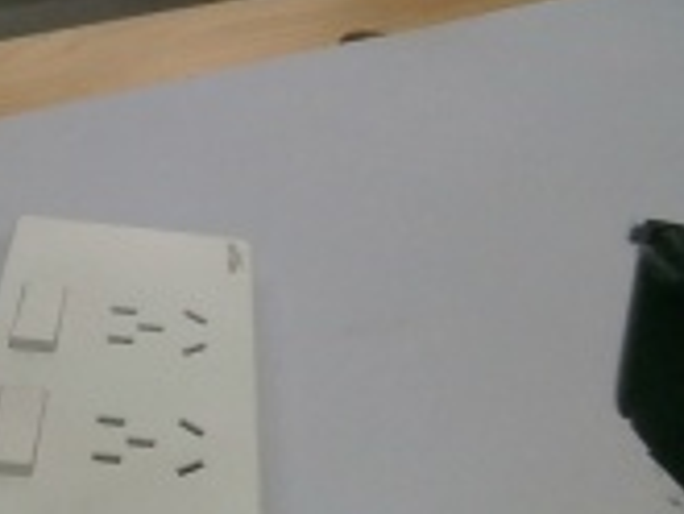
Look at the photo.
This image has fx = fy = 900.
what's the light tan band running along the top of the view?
It's a strip of wood or wood-look trim.
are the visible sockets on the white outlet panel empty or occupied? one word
Empty
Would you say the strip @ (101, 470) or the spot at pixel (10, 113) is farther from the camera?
The spot at pixel (10, 113) is deeper.
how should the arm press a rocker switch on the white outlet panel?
Push gently, keeping metal out of the slots.
